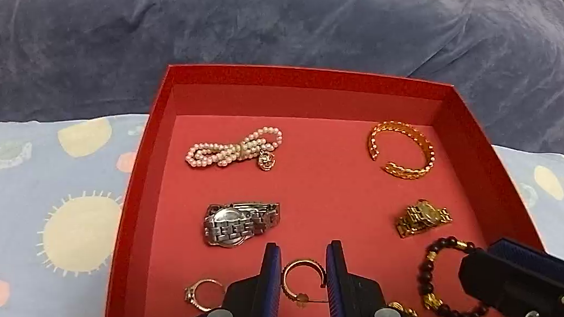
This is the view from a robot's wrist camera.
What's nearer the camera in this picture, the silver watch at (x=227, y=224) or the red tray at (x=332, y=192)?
the silver watch
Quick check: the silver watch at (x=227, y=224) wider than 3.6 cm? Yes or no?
no
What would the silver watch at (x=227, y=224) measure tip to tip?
about 4.6 cm
